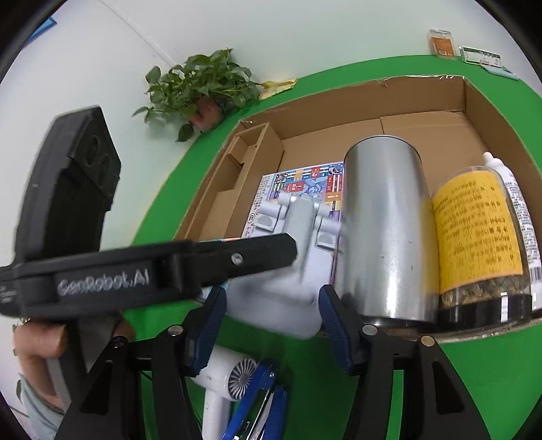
(1) i need the depth for the spot at (323, 225)
I need it in centimetres. Just the number.
Solution: 15.0
(2) Report the depth value at the spot at (155, 160). I need it in centimetres. Just the number.
Solution: 64.1
(3) I need to know if the spot at (197, 311) is closer than 4 cm to the camera.
Solution: No.
(4) How far off is the spot at (257, 146) from whoever took this picture, in centimetres? Just the number.
Solution: 28.4
(5) Where along the depth axis is the spot at (288, 84), counting from the camera, in centimetres? Just the number.
Solution: 59.0
(6) Compared with the spot at (186, 295), is the spot at (282, 392) closer to the camera?
Solution: No.
(7) Roughly how far is the spot at (186, 295) from the spot at (155, 160) in the actual scene, in centimetres? Just the number.
Solution: 75.5
